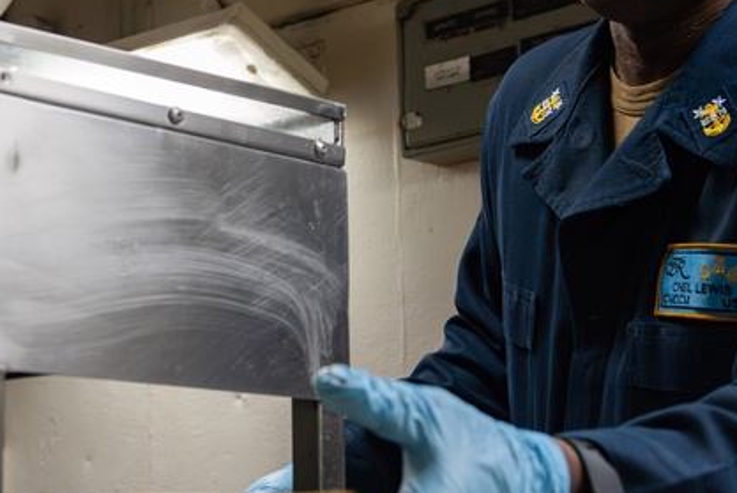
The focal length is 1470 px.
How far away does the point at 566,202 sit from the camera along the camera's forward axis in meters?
1.74

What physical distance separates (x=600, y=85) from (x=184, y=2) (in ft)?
8.38

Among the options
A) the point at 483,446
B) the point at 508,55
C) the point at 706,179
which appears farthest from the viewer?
the point at 508,55

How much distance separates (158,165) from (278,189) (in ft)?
0.46

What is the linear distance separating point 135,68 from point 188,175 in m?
0.10

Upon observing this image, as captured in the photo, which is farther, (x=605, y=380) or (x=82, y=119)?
(x=605, y=380)

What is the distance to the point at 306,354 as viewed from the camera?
50.7 inches

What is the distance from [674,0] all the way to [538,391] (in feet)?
1.56

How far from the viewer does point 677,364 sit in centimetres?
156

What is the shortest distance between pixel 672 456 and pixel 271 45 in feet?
8.00

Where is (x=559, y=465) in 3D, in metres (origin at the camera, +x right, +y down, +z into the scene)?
(0.13, 0.15, 1.03)

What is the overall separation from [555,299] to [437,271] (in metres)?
1.74

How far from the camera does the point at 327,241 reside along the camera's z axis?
1.32 metres

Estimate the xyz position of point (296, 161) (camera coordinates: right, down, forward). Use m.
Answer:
(-0.06, -0.07, 1.29)

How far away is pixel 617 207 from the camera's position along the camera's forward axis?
64.7 inches

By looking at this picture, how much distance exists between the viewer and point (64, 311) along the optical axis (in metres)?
1.07

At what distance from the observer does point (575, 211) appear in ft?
5.49

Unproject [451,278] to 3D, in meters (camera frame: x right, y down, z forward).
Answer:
(0.19, 0.07, 3.44)

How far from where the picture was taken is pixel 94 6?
14.4 ft

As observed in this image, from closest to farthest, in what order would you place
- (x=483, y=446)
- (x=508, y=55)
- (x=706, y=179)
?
(x=483, y=446) → (x=706, y=179) → (x=508, y=55)

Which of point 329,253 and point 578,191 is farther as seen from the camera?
point 578,191

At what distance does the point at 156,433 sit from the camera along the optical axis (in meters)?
3.88
